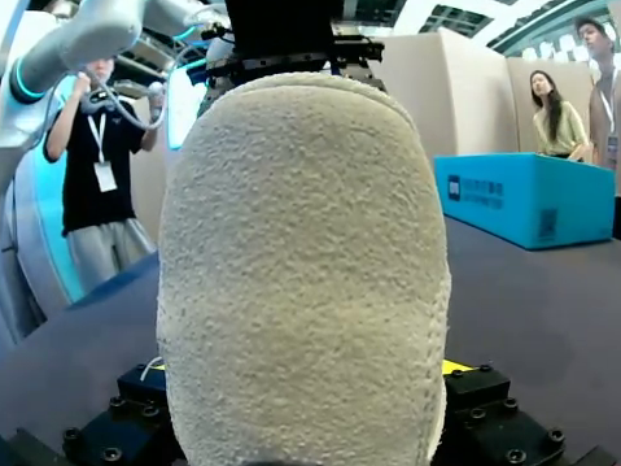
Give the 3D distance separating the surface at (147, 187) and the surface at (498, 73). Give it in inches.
114.5 inches
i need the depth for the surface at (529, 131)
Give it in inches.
59.2 inches
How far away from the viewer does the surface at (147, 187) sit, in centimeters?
193.8 centimeters
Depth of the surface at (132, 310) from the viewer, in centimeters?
23.8 centimeters
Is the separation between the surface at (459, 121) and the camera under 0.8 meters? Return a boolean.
False
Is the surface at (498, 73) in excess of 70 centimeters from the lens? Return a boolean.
True
